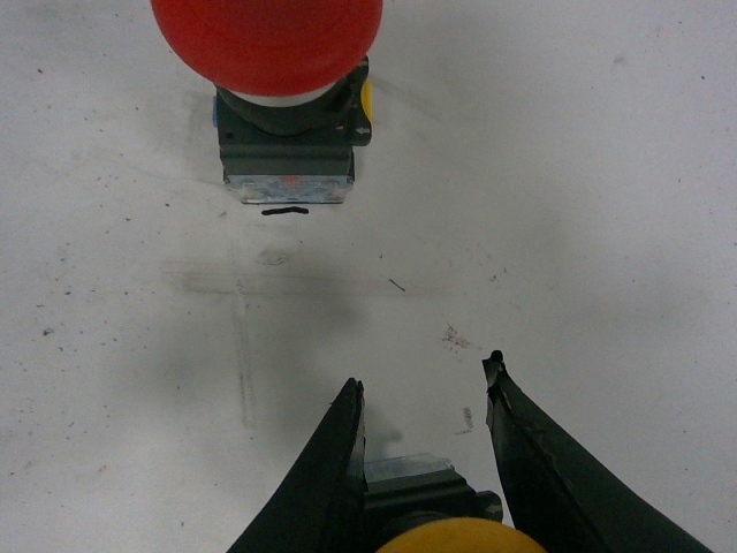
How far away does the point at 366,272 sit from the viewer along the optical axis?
147mm

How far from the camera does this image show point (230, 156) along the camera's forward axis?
11.2 cm

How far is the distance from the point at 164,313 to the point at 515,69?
146 millimetres

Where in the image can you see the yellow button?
[455,537]

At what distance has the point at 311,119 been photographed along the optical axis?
0.101 meters

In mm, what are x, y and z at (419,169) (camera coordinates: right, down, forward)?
(17, -38, 155)

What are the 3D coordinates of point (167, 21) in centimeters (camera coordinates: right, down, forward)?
(-3.1, -4.1, 7.1)

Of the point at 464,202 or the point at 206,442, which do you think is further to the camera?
the point at 464,202

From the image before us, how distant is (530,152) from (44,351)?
16.8 centimetres

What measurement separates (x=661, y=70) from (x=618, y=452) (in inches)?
5.55

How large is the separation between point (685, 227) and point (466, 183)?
82 millimetres

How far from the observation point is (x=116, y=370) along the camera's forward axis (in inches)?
5.31

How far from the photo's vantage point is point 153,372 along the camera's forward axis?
0.446 feet

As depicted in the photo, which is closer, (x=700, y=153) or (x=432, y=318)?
(x=432, y=318)

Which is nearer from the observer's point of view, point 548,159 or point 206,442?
point 206,442

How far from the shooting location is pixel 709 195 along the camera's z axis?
0.167 metres

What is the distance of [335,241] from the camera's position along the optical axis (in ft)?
0.485

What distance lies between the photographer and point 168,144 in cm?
14.7
